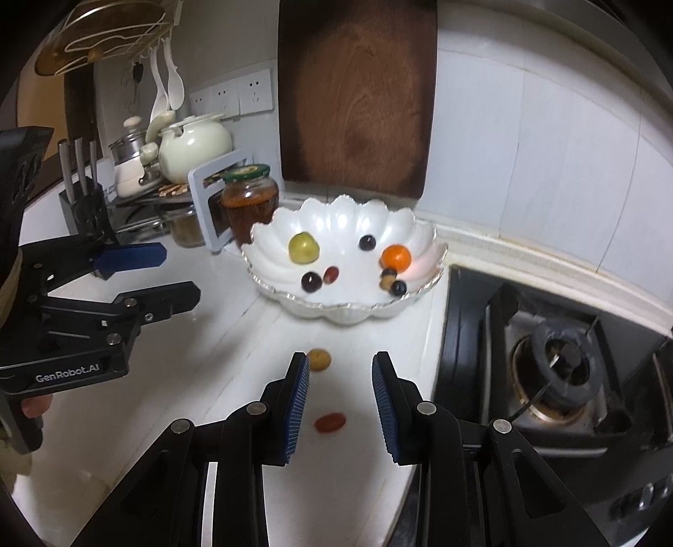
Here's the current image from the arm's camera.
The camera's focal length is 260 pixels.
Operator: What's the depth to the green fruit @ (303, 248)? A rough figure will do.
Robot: approx. 15 in
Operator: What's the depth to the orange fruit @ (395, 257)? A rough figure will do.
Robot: approx. 14 in
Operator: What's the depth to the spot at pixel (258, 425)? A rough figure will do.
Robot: approx. 3 in
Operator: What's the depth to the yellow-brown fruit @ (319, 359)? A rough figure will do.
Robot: approx. 10 in
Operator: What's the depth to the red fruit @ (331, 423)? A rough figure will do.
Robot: approx. 8 in
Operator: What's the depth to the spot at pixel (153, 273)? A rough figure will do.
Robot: approx. 16 in
